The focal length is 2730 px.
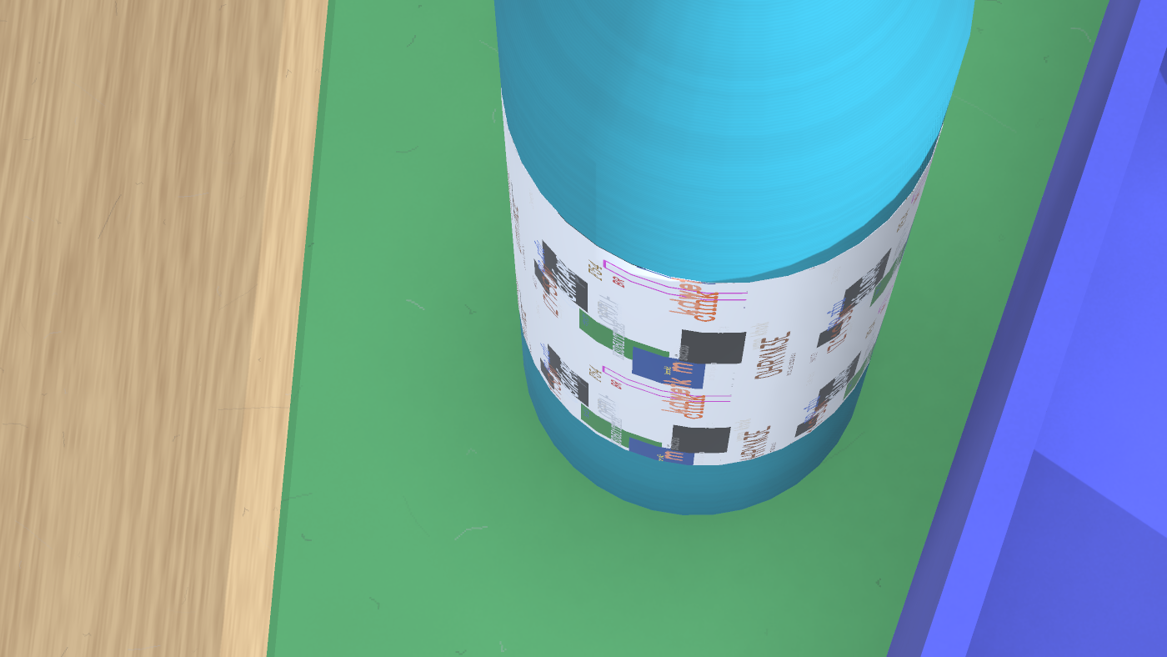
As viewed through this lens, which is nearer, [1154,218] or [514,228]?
[514,228]

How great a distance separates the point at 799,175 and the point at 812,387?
11.6 centimetres

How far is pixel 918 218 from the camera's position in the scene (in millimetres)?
617

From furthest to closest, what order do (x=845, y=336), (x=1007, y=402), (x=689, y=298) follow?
(x=845, y=336)
(x=689, y=298)
(x=1007, y=402)

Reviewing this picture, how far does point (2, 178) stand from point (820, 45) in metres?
0.989

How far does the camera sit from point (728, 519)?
0.594 m

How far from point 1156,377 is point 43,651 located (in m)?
0.768

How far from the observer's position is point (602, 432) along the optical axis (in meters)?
0.555

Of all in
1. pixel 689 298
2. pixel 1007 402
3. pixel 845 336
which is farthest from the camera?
pixel 845 336

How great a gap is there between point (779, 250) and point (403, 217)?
0.192 metres

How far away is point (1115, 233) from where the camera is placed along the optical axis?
0.612 m

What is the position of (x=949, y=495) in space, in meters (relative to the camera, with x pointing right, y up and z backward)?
(0.073, -0.033, -0.542)

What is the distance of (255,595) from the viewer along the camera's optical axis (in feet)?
4.151

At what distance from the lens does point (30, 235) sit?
1323 millimetres

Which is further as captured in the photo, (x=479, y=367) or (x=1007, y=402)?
(x=479, y=367)

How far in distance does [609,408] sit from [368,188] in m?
0.109

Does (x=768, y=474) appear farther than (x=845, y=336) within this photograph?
Yes

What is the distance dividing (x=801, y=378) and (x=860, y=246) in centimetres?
6.2

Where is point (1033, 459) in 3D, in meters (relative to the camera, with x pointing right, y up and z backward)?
(0.098, -0.029, -0.595)

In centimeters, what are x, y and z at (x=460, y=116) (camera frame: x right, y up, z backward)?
(-2.8, 4.9, -62.5)

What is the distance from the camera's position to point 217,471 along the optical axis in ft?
4.214

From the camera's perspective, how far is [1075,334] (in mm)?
604

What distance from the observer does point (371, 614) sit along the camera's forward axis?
58.8cm
